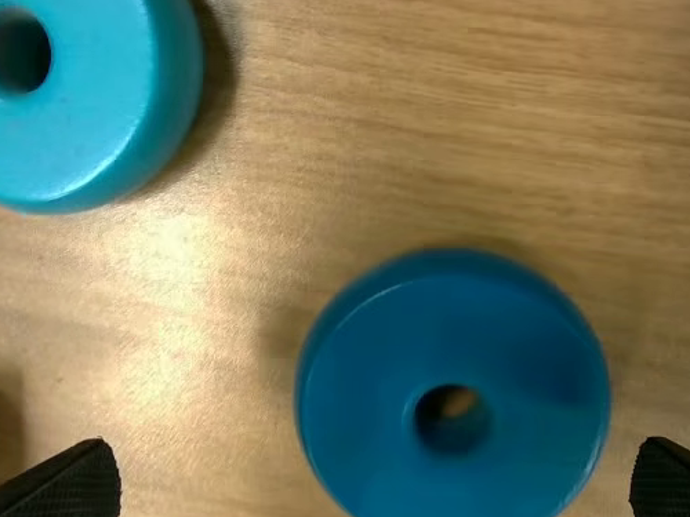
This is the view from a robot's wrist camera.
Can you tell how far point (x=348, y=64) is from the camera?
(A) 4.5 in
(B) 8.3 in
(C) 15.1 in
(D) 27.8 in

A

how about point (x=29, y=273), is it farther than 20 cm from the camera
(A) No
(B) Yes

A

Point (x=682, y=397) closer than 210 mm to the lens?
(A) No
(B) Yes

B

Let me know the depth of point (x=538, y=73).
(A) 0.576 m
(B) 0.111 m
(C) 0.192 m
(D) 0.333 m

B

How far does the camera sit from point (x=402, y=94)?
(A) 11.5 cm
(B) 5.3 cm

A

